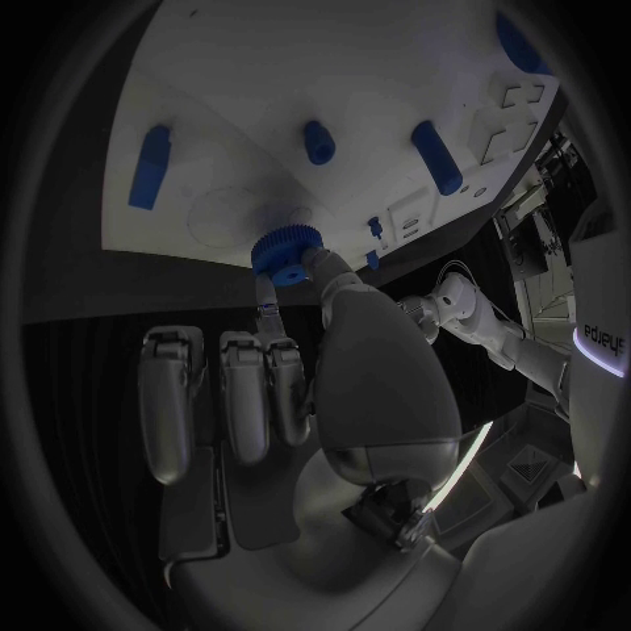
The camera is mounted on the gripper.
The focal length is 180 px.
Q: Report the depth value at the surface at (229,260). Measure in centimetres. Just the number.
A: 17.7
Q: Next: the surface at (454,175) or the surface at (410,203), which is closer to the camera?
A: surface at (454,175)
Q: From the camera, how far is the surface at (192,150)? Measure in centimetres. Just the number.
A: 6.3
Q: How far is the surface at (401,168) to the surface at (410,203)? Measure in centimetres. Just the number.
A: 7.9
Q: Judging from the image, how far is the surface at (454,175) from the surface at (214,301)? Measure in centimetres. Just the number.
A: 30.7
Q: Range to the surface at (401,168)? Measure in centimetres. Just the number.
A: 10.5
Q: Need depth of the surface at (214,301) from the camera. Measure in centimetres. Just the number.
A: 26.1
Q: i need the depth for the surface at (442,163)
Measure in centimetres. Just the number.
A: 6.9
